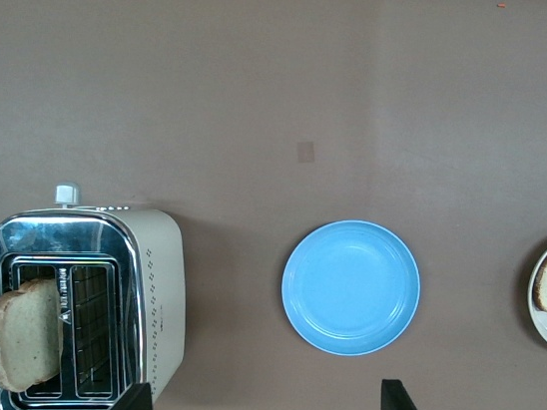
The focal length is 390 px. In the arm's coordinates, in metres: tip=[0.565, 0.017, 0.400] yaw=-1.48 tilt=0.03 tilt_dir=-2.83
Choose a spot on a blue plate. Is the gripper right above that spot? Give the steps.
Blue plate: pixel (350, 287)
Where the gripper would land: (285, 252)
Gap right in the picture ≈ 0.097 m
Gap up in the picture ≈ -0.053 m
Picture right, in the arm's axes = (cos(yaw), sin(yaw)) = (cos(-1.48), sin(-1.48)) = (0.091, -0.996)
Picture up, in the arm's axes = (-sin(yaw), cos(yaw)) = (0.996, 0.091)
Move = gap right × picture right + gap up × picture up = 0.097 × (0.091, -0.996) + (-0.053) × (0.996, 0.091) = (-0.044, -0.101) m
Goal = tip + move = (0.565, 0.017) + (-0.044, -0.101) = (0.521, -0.084) m
Distance to move = √((-0.044)² + (-0.101)²) = 0.110 m
Lined up (within 0.02 m)? 0.110 ≥ 0.02, so no
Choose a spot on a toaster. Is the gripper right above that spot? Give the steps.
Toaster: pixel (156, 289)
Where the gripper would land: (285, 252)
Gap right in the picture ≈ -0.143 m
Gap up in the picture ≈ -0.018 m
Picture right, in the arm's axes = (cos(yaw), sin(yaw)) = (cos(-1.48), sin(-1.48)) = (0.091, -0.996)
Picture up, in the arm's axes = (-sin(yaw), cos(yaw)) = (0.996, 0.091)
Move = gap right × picture right + gap up × picture up = -0.143 × (0.091, -0.996) + (-0.018) × (0.996, 0.091) = (-0.031, 0.141) m
Goal = tip + move = (0.565, 0.017) + (-0.031, 0.141) = (0.534, 0.158) m
Distance to move = √((-0.031)² + 0.141²) = 0.144 m
Lined up (within 0.02 m)? 0.144 ≥ 0.02, so no
